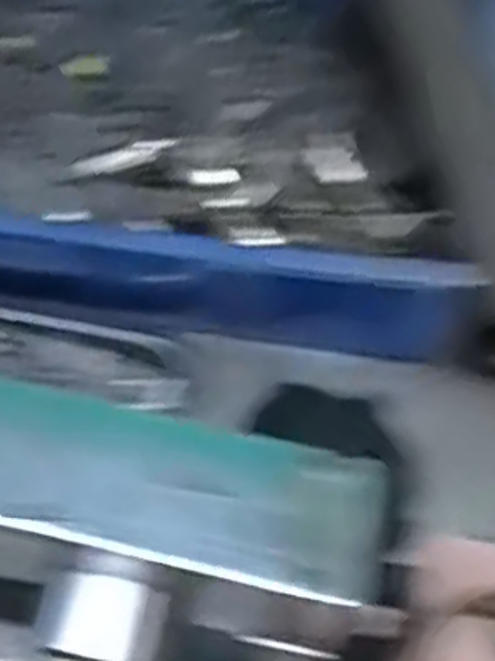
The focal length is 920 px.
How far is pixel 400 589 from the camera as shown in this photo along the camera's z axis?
412 millimetres

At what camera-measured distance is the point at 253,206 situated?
17.35 inches

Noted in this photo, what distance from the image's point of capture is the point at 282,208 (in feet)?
1.49

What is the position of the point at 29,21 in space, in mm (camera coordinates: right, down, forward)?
(-121, -167, 530)

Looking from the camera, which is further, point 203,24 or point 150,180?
point 203,24

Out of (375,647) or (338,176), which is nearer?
(375,647)

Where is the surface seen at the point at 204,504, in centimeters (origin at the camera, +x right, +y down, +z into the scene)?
(-1.2, 5.0, 25.9)

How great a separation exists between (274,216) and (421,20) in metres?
0.13

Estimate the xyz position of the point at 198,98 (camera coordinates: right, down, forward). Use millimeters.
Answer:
(-27, -118, 503)

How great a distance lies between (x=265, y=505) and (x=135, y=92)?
305 mm

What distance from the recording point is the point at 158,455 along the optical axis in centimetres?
26.7

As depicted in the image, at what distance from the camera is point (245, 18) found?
1.753 ft

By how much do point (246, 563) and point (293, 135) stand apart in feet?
0.99

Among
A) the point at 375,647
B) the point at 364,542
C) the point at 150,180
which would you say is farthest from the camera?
the point at 150,180

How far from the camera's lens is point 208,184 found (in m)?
0.43

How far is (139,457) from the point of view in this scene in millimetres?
268

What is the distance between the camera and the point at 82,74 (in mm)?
508

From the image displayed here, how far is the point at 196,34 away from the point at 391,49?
0.11 meters

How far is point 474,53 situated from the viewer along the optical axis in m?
0.47

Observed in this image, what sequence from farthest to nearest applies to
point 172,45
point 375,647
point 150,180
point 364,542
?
point 172,45
point 150,180
point 375,647
point 364,542

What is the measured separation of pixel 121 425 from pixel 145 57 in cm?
29.4

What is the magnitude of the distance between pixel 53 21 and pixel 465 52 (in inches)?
8.61
